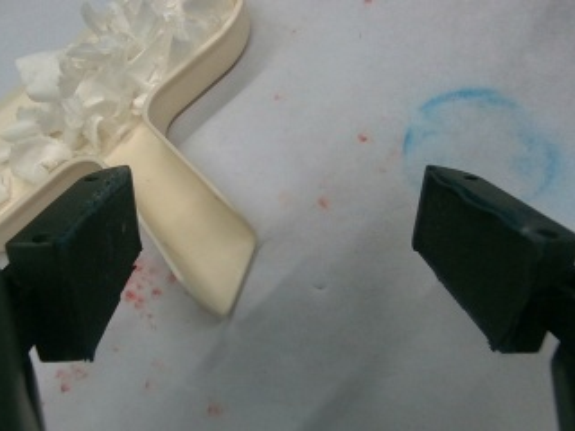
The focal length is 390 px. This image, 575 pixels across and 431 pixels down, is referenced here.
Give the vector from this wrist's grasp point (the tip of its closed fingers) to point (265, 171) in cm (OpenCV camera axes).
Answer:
(-0.5, -1.2, 4.2)

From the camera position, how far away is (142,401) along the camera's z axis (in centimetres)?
12.4

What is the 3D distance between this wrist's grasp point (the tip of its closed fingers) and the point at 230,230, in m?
0.040

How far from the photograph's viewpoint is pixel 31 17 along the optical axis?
23.5cm

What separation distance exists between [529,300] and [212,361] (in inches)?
3.56

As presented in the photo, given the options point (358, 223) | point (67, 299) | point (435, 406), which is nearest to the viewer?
point (67, 299)

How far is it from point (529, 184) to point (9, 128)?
8.18 inches

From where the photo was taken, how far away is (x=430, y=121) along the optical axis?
0.470 ft

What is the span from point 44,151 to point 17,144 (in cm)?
1.3

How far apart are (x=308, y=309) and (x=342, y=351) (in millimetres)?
16

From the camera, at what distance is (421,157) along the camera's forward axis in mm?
139

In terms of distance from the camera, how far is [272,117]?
0.524 ft

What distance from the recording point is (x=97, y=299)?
3.19 inches

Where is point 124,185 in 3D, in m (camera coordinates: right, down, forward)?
(-0.042, -0.008, 0.097)

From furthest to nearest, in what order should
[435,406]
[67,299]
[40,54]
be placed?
1. [40,54]
2. [435,406]
3. [67,299]

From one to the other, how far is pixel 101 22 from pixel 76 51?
20 mm

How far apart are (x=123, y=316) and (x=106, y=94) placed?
0.310 ft

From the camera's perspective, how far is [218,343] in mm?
126

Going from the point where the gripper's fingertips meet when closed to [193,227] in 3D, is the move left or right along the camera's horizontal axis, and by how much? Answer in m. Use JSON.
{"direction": "left", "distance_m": 0.032}

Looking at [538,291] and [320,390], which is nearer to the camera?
[538,291]

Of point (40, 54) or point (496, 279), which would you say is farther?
point (40, 54)

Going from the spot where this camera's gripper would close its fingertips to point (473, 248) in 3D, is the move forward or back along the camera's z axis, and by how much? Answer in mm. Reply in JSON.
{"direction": "back", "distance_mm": 23}

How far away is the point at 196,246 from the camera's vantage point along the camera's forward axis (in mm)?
143

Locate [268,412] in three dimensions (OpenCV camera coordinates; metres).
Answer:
(-0.006, 0.058, 0.115)

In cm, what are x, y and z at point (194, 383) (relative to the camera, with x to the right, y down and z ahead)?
(-3.0, 5.4, 12.3)

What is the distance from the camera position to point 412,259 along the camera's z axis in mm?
125

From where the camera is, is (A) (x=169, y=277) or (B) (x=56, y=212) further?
(A) (x=169, y=277)
